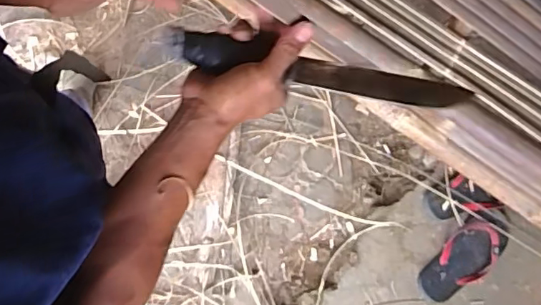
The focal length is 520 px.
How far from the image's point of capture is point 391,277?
4.305 ft

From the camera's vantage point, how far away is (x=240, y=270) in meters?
1.260

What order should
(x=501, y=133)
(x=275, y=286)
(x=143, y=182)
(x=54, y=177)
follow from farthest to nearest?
(x=275, y=286) > (x=501, y=133) > (x=143, y=182) > (x=54, y=177)

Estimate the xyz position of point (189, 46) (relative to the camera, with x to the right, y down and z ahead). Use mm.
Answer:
(-77, -101, 488)

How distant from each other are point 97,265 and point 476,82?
0.873 m

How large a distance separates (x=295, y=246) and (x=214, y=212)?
0.220m

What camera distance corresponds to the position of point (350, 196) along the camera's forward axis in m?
1.345

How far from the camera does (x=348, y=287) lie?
129.0 centimetres

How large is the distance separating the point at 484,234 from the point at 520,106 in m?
0.346

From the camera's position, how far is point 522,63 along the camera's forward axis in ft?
3.646

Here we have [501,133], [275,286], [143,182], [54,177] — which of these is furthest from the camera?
[275,286]

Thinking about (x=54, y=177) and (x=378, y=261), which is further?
(x=378, y=261)

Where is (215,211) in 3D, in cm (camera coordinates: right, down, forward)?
(-13.6, 13.7, 124.7)

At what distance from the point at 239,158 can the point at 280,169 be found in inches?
4.17

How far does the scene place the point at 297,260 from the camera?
132.5 centimetres

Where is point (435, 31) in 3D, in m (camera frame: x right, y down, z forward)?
(0.316, -0.243, 1.088)

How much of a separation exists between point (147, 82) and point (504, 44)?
2.579 feet

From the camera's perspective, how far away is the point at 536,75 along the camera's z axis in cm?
111.1

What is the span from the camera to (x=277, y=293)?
4.259 ft

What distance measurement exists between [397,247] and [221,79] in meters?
0.952

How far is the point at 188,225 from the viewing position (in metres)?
1.272

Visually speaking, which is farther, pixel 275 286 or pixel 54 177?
pixel 275 286

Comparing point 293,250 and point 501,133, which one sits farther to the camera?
point 293,250
